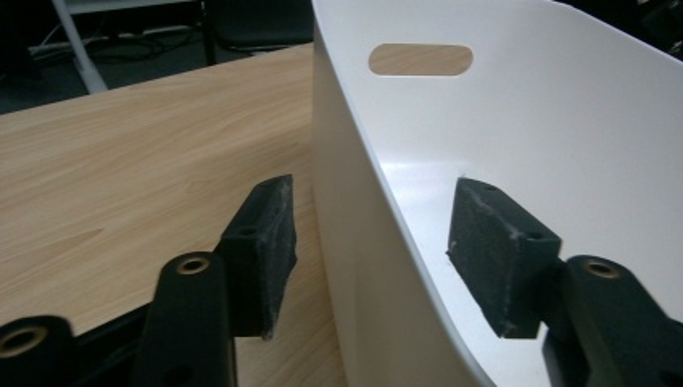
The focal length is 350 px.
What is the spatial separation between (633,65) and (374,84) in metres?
0.163

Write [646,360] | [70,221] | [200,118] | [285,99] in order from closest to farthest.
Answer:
1. [646,360]
2. [70,221]
3. [200,118]
4. [285,99]

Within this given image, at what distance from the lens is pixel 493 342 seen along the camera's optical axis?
0.209m

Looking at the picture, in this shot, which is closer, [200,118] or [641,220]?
[641,220]

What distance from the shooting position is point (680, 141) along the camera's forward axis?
0.187m

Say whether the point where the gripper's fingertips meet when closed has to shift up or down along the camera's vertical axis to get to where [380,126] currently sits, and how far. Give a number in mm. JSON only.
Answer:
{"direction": "up", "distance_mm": 64}

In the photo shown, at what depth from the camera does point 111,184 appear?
0.280 m

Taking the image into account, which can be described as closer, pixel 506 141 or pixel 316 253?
pixel 316 253

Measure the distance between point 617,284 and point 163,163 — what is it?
318 millimetres

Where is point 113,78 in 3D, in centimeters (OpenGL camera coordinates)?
(-99.4, 50.6, -152.0)

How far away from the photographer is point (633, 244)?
0.210 metres

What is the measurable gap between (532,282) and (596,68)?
0.222 metres

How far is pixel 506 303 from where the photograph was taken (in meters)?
0.079

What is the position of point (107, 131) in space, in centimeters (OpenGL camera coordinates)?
(-22.0, 5.8, -32.7)

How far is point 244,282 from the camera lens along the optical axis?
0.075 meters

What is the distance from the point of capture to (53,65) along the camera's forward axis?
1546 millimetres

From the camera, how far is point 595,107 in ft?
0.754

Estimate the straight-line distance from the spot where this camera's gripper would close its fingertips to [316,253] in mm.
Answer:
145

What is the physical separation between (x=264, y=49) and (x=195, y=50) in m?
1.027

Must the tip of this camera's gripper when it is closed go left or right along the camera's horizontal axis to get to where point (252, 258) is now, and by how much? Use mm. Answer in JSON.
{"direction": "left", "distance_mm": 29}

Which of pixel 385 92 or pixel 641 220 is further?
pixel 385 92

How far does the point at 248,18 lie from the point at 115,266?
970 millimetres

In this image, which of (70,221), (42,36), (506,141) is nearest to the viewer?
(70,221)

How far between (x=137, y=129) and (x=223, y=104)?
88 mm

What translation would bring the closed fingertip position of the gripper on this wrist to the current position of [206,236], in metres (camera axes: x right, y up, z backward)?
(-0.107, -0.024, -0.140)

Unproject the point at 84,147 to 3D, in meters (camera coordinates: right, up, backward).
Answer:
(-0.227, 0.041, -0.308)

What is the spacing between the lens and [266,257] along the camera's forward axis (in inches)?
2.96
